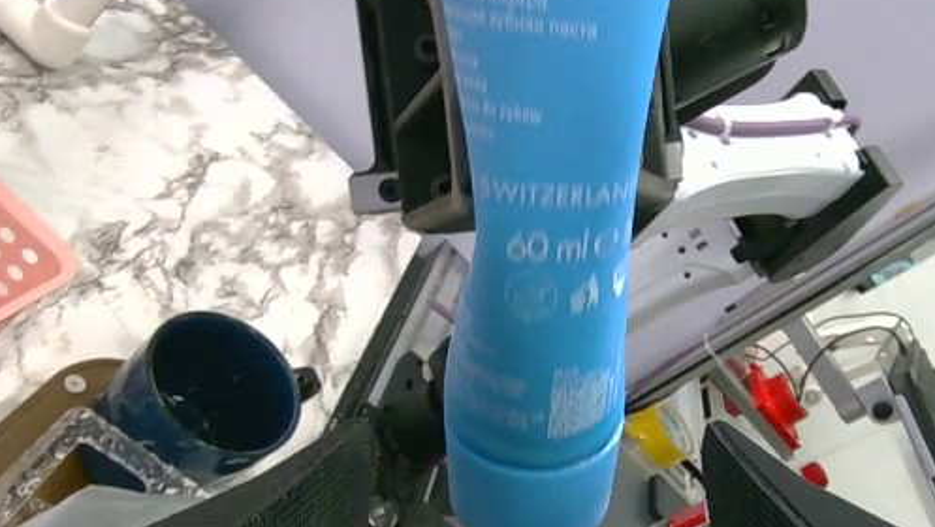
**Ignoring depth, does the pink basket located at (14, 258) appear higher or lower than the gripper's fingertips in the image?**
higher

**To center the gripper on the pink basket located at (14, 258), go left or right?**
left

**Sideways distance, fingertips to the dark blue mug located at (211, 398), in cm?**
left 21.5 cm

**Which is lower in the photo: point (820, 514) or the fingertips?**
point (820, 514)

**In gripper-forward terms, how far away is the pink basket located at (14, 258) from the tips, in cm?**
roughly 20.4 cm

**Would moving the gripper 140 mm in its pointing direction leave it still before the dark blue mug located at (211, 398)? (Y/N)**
Y

